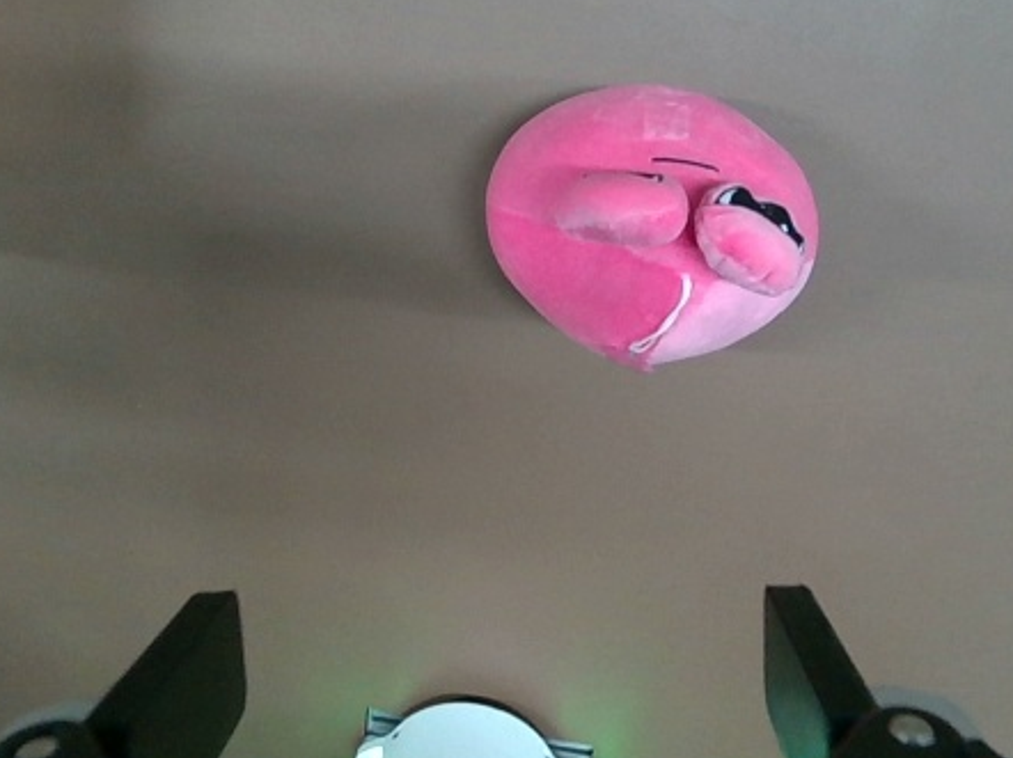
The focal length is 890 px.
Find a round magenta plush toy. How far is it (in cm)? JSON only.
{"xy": [652, 220], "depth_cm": 38.6}
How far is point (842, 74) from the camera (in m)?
0.54
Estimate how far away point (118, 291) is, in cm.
61.8
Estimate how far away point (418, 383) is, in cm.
62.3
